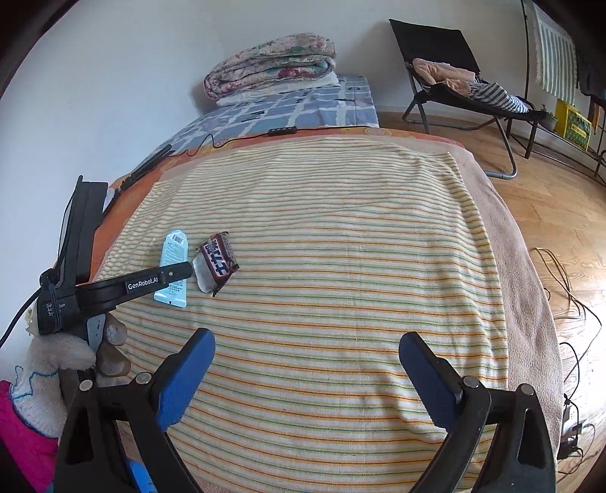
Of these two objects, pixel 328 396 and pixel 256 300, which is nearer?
pixel 328 396

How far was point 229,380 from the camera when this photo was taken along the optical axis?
0.17m

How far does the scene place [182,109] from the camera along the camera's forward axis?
972 millimetres

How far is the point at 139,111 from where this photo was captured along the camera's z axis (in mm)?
705

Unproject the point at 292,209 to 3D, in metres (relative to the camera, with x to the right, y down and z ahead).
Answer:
(-0.016, -0.067, 0.280)

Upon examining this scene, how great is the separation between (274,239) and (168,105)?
1236 millimetres

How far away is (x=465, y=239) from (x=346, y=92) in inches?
37.06

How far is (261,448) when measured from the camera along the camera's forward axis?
13.3cm

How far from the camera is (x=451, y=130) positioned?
1.10 m

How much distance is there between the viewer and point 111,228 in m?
0.41

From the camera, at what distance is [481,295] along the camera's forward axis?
0.18 meters

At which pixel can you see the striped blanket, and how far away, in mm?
[341,247], 233 mm

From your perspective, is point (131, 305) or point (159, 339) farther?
point (131, 305)

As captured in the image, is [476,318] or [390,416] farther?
[476,318]

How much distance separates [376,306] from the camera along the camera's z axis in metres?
0.19

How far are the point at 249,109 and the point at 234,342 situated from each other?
3.357ft

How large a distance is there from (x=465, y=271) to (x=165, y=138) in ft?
4.34

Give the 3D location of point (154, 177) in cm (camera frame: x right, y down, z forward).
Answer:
(-41.4, -23.6, 51.4)
